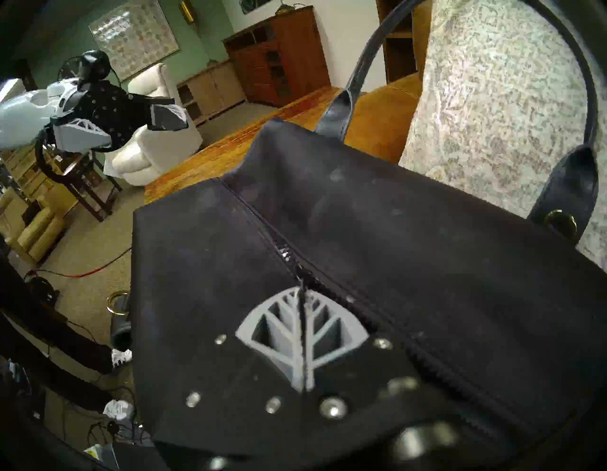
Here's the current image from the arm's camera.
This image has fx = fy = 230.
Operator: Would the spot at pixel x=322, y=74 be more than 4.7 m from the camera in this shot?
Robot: no
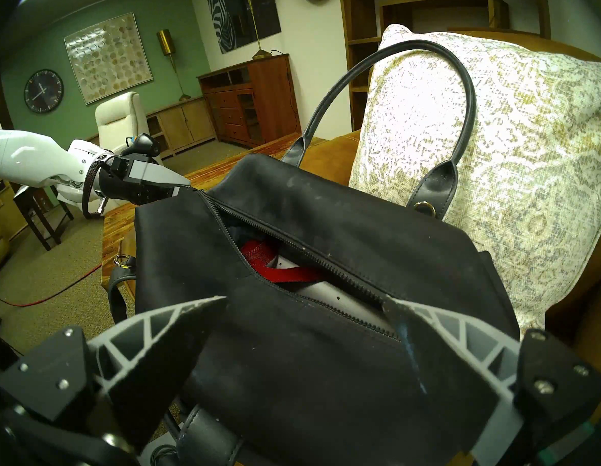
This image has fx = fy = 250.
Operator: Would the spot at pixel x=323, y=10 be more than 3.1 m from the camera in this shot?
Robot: no
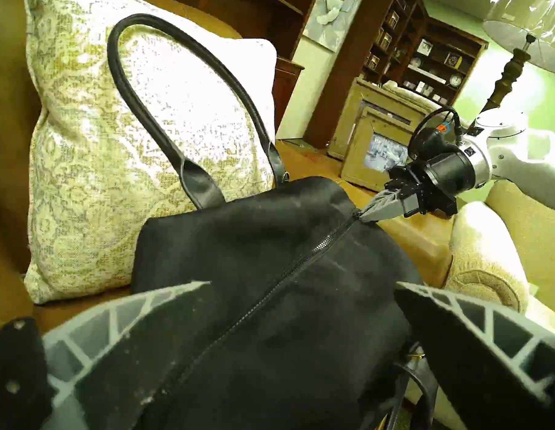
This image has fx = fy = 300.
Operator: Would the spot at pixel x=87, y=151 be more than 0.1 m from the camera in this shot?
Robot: yes
